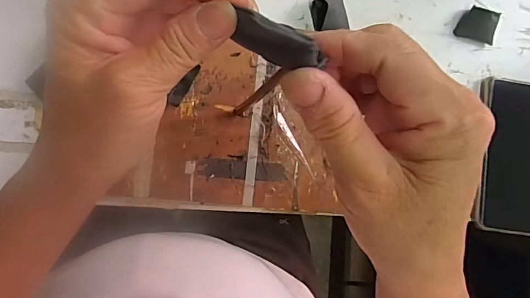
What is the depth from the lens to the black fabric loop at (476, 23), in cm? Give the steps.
Edge pixels: (458, 19), (496, 30)
True size across the line of sight ≈ 4.2 cm
Size in the image = √((496 - 458)² + (30 - 19)²) = 40 px
Focal length ≈ 400 px
Distance = focal length × true size / size in the image = 400 × 4.2 / 40 = 42.0 cm
